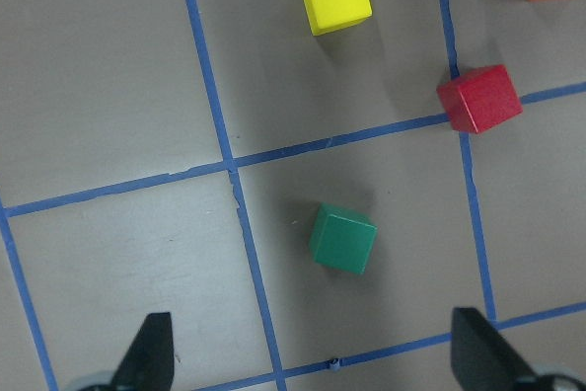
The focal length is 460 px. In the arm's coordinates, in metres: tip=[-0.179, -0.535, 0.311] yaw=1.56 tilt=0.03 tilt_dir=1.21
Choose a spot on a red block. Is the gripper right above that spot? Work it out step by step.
Red block: at (479, 100)
Where the gripper would land: (276, 176)
Gap right in the picture ≈ 0.187 m
Gap up in the picture ≈ 0.075 m
Picture right, in the arm's axes = (cos(yaw), sin(yaw)) = (cos(1.56), sin(1.56)) = (0.011, 1.000)
Picture up, in the arm's axes = (-sin(yaw), cos(yaw)) = (-1.000, 0.011)
Move = gap right × picture right + gap up × picture up = 0.187 × (0.011, 1.000) + 0.075 × (-1.000, 0.011) = (-0.073, 0.188) m
Target = tip + move = (-0.179, -0.535) + (-0.073, 0.188) = (-0.252, -0.347) m
Distance to move = √((-0.073)² + 0.188²) = 0.202 m
Lined up (within 0.02 m)? 0.202 ≥ 0.02, so no
